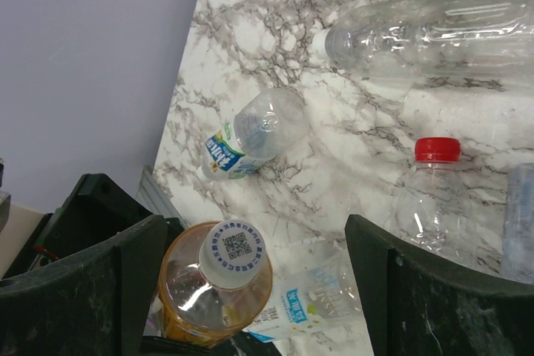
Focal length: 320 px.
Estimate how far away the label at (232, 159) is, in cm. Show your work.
True size ≈ 7.0 cm
Edges: (211, 137), (247, 174)
Size in pixels = √((247 − 211)² + (174 − 137)²) = 52 px
Distance from the camera = focal length × true size ÷ size in pixels = 320 × 7.0 ÷ 52 = 43.1 cm
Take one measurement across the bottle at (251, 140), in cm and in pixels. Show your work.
True size ≈ 6.5 cm
Edges: (235, 118), (266, 160)
Size in pixels = √((266 − 235)² + (160 − 118)²) = 52 px
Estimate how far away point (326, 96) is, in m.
0.374
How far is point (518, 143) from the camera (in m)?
0.240
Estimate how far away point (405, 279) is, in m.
0.086
